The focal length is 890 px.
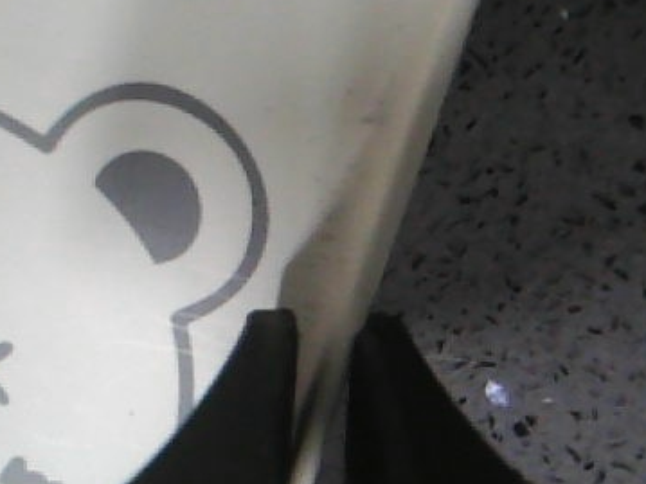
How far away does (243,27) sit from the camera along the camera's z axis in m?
0.130

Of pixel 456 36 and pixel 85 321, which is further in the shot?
pixel 85 321

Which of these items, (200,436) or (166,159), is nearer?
(200,436)

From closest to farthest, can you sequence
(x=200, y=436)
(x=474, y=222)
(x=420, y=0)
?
(x=200, y=436), (x=420, y=0), (x=474, y=222)

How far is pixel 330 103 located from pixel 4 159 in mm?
53

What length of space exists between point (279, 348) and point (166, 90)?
0.049 metres

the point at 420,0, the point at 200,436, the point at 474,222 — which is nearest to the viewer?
the point at 200,436

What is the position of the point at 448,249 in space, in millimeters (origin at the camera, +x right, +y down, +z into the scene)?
(20, 1, 144)

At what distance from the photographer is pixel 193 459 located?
8.3 cm

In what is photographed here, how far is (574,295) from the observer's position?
143 millimetres

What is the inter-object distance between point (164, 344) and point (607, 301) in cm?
7.0

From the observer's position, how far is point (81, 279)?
14.5 cm

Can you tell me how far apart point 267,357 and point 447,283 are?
0.050m

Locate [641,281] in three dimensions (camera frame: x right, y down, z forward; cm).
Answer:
(5.0, 0.6, 14.1)

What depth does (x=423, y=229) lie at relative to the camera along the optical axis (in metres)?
0.143

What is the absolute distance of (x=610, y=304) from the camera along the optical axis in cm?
14.3

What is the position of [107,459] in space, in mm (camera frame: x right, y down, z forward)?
(-36, 36, 154)

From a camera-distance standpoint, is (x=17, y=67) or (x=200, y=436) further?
(x=17, y=67)

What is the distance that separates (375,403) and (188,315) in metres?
0.051

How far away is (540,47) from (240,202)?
51 mm

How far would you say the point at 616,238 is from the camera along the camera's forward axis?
5.49 inches

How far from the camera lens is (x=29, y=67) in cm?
13.7

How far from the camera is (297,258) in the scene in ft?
0.454
